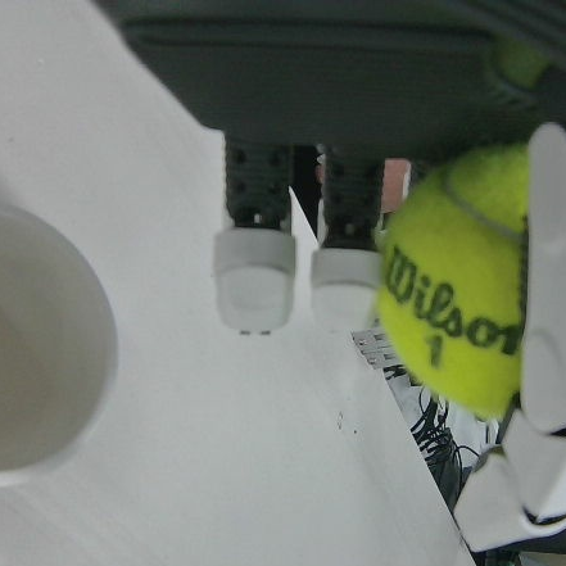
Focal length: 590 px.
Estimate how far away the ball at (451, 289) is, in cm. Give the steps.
Physical span: about 4.1 cm
Edges: (447, 399), (457, 158)
Span in pixels = sqrt((457 - 447)^2 + (399 - 158)^2) = 241 px
Depth = focal length * physical span / span in pixels = 590 * 4.1 / 241 = 10.0 cm
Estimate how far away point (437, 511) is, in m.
0.843
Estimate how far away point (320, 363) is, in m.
0.595
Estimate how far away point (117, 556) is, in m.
0.353
